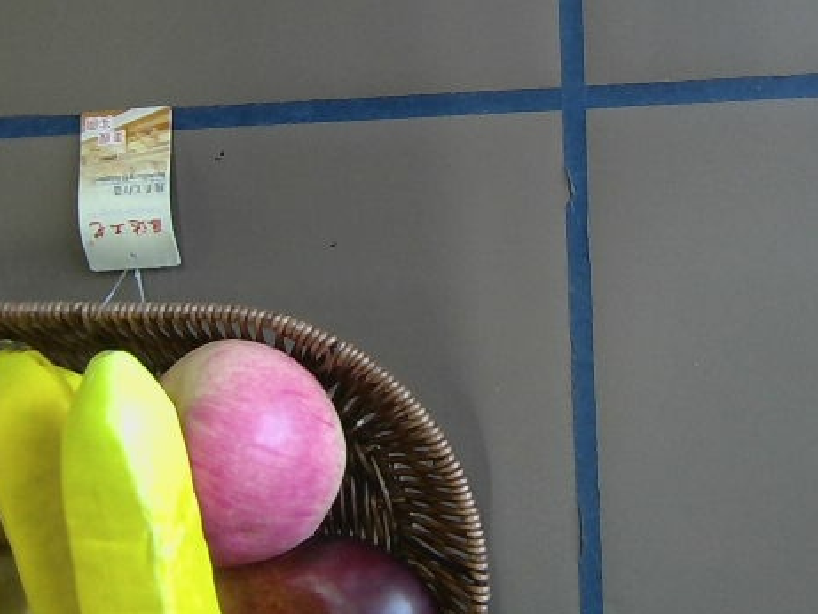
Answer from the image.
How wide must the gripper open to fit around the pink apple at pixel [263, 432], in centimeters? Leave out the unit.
6
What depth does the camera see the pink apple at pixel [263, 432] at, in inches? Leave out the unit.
11
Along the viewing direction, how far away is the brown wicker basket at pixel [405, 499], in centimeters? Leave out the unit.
36
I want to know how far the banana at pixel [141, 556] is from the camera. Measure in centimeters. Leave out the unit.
25
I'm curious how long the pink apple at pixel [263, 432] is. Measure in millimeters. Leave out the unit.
81
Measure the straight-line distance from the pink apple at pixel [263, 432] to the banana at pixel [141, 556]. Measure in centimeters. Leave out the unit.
5
